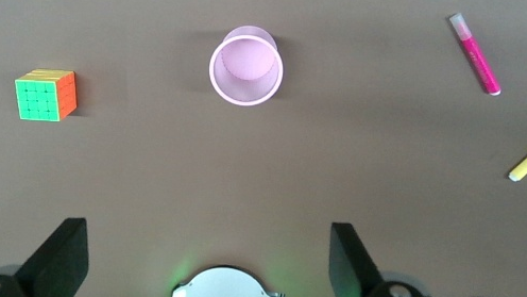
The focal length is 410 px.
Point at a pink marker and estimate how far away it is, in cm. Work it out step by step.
Pixel: (469, 42)
Edge pixels: (454, 15), (497, 95)
Span in the image = √((497 - 454)² + (95 - 15)²) = 91 px
True span ≈ 13.1 cm
Depth = focal length × true span / span in the image = 410 × 13.1 / 91 = 59.0 cm
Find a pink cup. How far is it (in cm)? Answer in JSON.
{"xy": [247, 66], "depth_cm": 59.0}
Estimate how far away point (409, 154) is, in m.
0.62
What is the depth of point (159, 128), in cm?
64.2
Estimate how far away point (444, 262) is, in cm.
67.3
